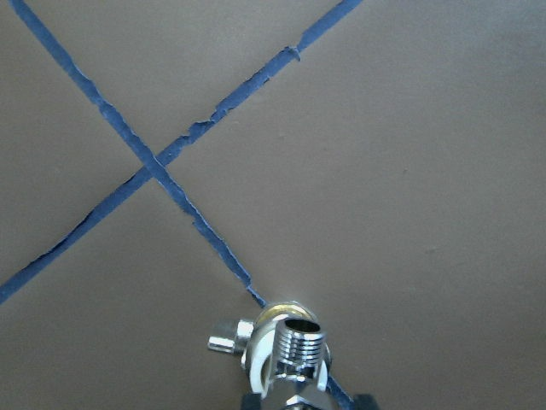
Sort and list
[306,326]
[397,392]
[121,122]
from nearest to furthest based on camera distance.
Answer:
1. [306,326]
2. [397,392]
3. [121,122]

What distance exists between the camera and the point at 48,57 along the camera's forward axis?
11.12 inches

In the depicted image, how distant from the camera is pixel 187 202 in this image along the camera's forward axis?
27.1 centimetres

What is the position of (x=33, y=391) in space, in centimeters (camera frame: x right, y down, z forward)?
(-16.3, 12.7, 26.6)

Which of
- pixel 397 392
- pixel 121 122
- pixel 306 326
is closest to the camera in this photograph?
pixel 306 326

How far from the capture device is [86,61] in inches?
11.07

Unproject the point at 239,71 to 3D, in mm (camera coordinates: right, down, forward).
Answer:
(-24, -93, 277)

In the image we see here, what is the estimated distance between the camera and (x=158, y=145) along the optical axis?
275 mm

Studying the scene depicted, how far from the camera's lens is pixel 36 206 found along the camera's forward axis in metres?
0.28

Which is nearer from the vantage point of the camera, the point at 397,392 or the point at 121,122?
the point at 397,392

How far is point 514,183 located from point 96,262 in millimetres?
288

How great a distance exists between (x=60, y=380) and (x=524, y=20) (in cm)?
40.1

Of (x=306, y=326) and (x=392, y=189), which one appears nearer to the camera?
(x=306, y=326)

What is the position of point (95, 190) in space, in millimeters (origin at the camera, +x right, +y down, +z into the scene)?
(-124, -9, 274)

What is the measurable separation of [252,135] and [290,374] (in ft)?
0.54

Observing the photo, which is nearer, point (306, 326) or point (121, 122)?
point (306, 326)

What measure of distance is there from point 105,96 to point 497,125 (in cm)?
27.2

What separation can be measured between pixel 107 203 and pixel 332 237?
15.7 cm

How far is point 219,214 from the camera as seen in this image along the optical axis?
0.27 m

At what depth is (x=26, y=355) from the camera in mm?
268

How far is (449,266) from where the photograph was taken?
0.26m

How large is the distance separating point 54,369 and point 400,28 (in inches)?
13.12

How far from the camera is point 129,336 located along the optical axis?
266 mm
